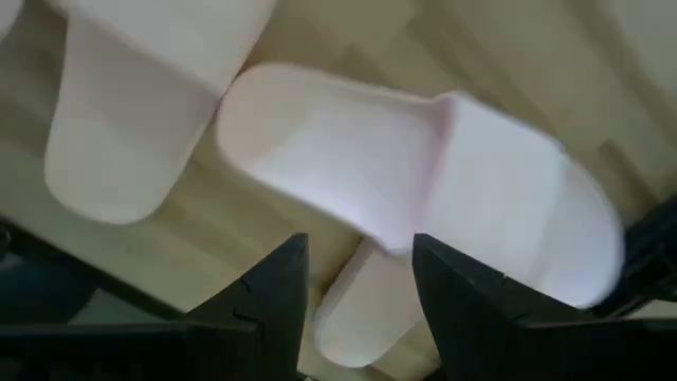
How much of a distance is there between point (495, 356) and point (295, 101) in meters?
0.21

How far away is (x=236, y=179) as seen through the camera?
264 mm

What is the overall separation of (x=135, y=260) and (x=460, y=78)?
0.29 m

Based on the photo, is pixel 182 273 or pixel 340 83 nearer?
pixel 340 83

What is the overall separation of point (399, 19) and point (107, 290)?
0.32 m

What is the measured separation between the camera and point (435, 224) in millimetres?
228

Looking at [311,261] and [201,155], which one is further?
[311,261]

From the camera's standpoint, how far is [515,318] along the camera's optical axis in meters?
0.06

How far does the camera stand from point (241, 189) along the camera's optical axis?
26.8 cm

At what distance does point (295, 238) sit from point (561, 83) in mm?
253

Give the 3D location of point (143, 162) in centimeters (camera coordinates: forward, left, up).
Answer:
(25.1, 14.2, 2.1)

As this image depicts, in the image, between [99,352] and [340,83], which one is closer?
[99,352]

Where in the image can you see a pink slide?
[423, 180]

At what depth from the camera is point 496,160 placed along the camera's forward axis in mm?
238

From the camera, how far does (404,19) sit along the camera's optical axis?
0.23 m

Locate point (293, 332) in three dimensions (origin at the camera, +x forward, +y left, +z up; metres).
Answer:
(0.081, 0.010, -0.033)

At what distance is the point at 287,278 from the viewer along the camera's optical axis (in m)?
0.07

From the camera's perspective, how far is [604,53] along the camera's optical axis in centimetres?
24.7
